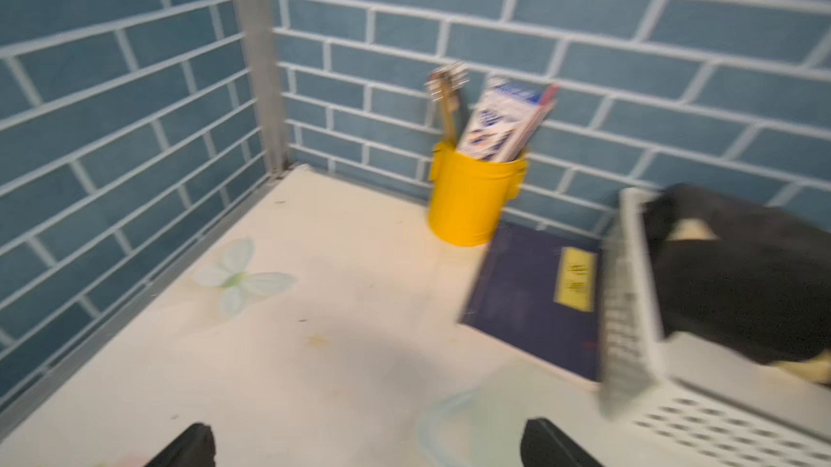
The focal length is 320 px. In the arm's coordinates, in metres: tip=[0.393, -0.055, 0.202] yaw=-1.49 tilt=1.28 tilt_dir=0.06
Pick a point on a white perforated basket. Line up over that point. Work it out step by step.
White perforated basket: at (734, 412)
Spot straight below the gripper: below the picture
Error right in the picture ≈ 0.248 m
Error up in the picture ≈ 0.043 m
Picture right, in the arm's axes = (cos(yaw), sin(yaw)) = (cos(-1.49), sin(-1.49)) = (0.081, -0.997)
Picture up, in the arm's axes = (-sin(yaw), cos(yaw)) = (0.997, 0.081)
Move = error right · picture right + error up · picture up = 0.248 · (0.081, -0.997) + 0.043 · (0.997, 0.081) = (0.063, -0.244) m
Target = tip + move = (0.393, -0.055) + (0.063, -0.244) = (0.456, -0.299) m
Distance to move = √(0.063² + (-0.244)²) = 0.252 m
Lined up already (within 0.02 m)? 0.252 ≥ 0.02, so no
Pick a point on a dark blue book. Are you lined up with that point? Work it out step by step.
Dark blue book: at (531, 304)
Spot straight below the gripper: below the picture
Error right in the picture ≈ 0.195 m
Error up in the picture ≈ 0.177 m
Picture right, in the arm's axes = (cos(yaw), sin(yaw)) = (cos(-1.49), sin(-1.49)) = (0.081, -0.997)
Picture up, in the arm's axes = (-sin(yaw), cos(yaw)) = (0.997, 0.081)
Move = error right · picture right + error up · picture up = 0.195 · (0.081, -0.997) + 0.177 · (0.997, 0.081) = (0.192, -0.180) m
Target = tip + move = (0.393, -0.055) + (0.192, -0.180) = (0.585, -0.235) m
Distance to move = √(0.192² + (-0.180)²) = 0.263 m
Lined up (within 0.02 m)? 0.263 ≥ 0.02, so no
